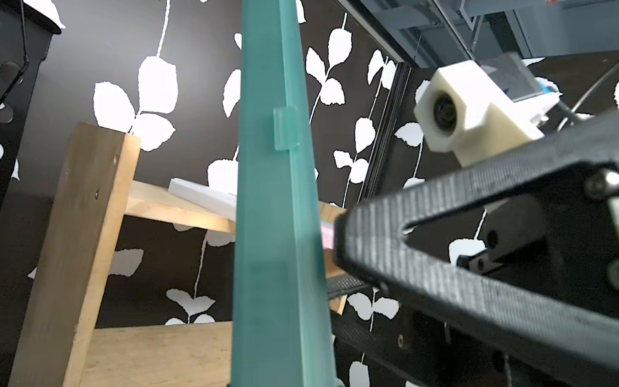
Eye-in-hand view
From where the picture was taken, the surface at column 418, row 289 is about 79 millimetres away.
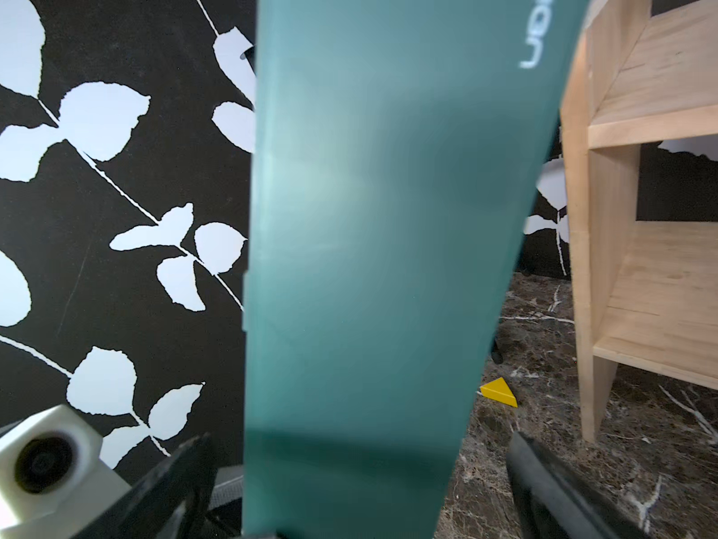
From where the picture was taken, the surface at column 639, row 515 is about 357 millimetres away.
